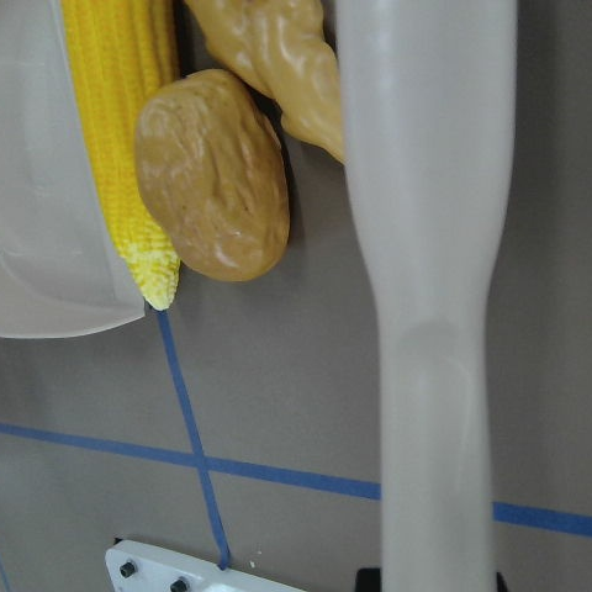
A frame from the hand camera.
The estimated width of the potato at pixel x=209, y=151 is 2.5 inches.
